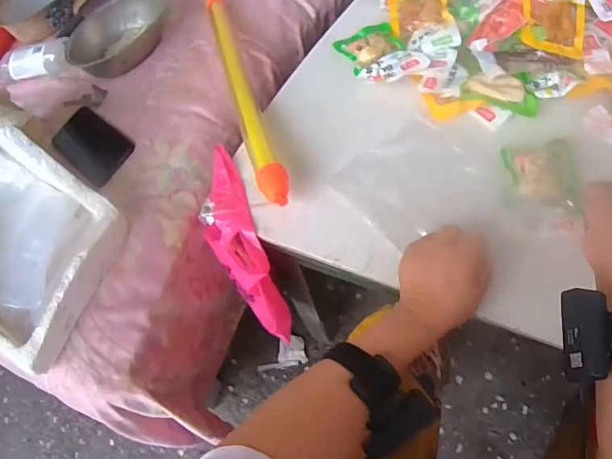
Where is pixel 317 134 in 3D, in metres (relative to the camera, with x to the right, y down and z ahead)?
(0.009, -0.107, 0.560)

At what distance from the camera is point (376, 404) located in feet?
1.20

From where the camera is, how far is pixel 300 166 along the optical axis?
545 millimetres

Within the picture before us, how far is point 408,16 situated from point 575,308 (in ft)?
1.47

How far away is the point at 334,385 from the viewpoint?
13.63 inches

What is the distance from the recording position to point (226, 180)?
545 mm

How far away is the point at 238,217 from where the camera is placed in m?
0.52

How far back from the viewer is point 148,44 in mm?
755

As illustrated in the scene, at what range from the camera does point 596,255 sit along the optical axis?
1.225 feet

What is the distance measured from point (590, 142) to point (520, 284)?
207mm

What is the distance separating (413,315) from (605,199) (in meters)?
0.21

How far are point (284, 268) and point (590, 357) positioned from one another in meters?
0.42

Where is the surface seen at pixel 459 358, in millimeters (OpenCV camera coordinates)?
(282, 240, 863)

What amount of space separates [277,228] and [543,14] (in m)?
0.41

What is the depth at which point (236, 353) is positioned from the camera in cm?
93.4

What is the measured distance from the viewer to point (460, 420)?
2.595 ft

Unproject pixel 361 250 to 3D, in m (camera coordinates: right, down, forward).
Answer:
(0.054, 0.021, 0.479)
